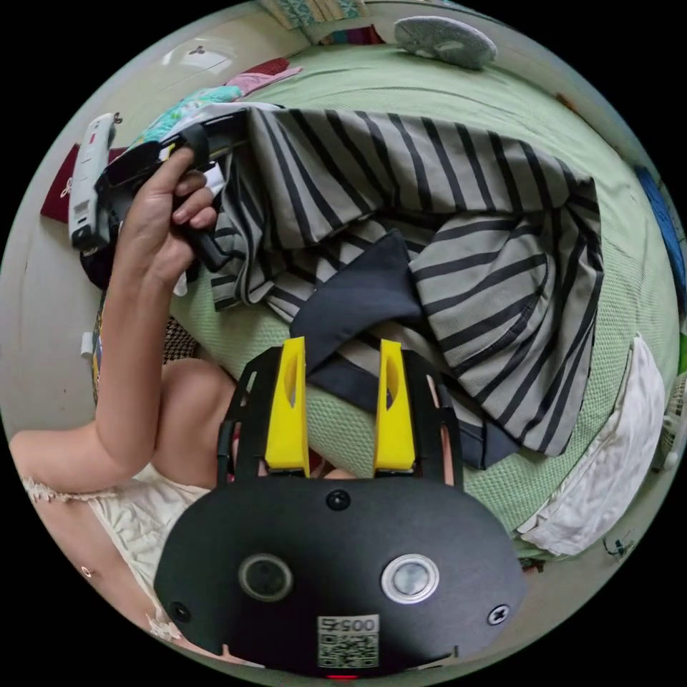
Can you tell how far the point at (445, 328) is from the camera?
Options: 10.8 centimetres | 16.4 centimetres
16.4 centimetres
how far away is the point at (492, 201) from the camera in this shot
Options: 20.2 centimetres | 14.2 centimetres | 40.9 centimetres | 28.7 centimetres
14.2 centimetres
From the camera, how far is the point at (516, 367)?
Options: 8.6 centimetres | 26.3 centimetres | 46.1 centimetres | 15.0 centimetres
15.0 centimetres
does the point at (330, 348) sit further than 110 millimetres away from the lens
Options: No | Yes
Yes
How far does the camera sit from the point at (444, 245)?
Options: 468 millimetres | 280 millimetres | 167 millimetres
167 millimetres
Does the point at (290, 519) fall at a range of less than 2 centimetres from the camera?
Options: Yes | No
No
